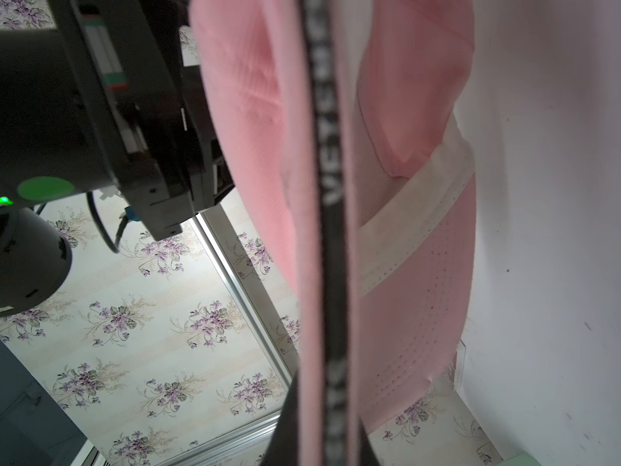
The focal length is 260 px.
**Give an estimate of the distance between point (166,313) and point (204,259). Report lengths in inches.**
Roughly 6.6 in in a straight line.

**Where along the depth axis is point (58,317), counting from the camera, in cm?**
Its depth is about 64.4 cm.

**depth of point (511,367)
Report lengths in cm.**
About 29.0 cm from the camera.

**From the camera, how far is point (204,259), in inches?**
24.9 in or so.

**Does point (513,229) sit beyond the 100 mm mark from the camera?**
Yes.

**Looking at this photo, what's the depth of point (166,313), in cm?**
The depth is 66.4 cm.

